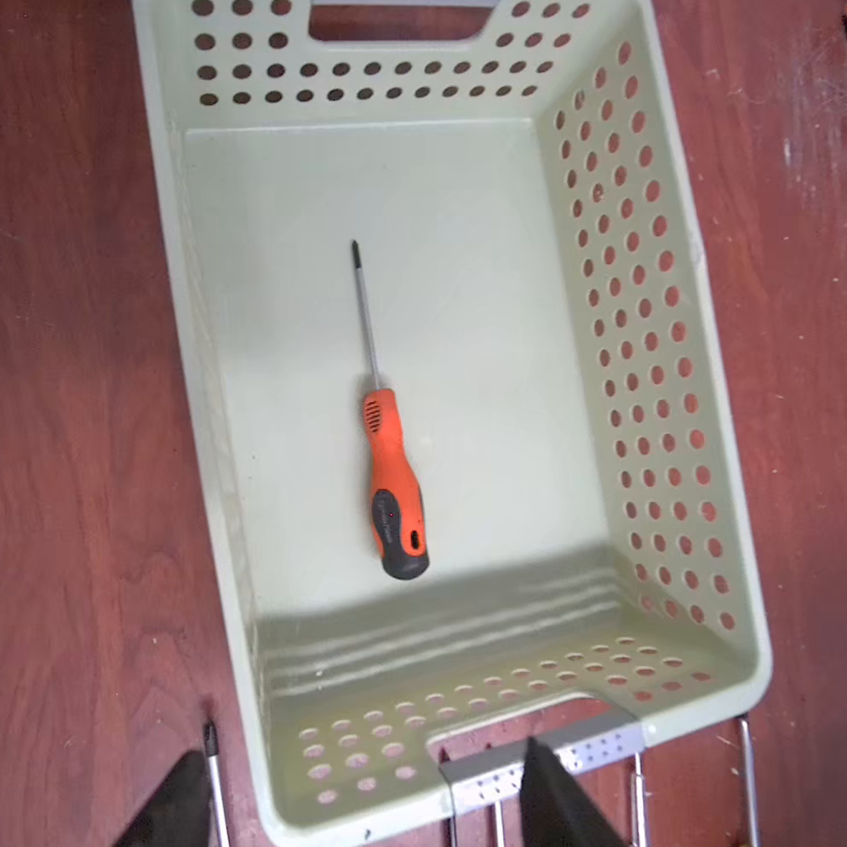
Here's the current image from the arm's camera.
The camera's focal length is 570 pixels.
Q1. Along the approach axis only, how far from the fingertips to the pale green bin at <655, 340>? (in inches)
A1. 7.7 inches more.

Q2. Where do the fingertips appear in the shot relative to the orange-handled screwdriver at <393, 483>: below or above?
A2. The fingertips appear below the orange-handled screwdriver at <393, 483> in the shot.

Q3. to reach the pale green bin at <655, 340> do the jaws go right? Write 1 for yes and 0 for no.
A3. 1

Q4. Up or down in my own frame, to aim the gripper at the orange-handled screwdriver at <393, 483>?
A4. The gripper should go down.

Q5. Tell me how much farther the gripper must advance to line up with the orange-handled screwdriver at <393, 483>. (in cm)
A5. 16.7 centimeters along the approach axis.

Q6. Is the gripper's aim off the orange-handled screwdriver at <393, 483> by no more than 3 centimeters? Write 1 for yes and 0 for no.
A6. 0

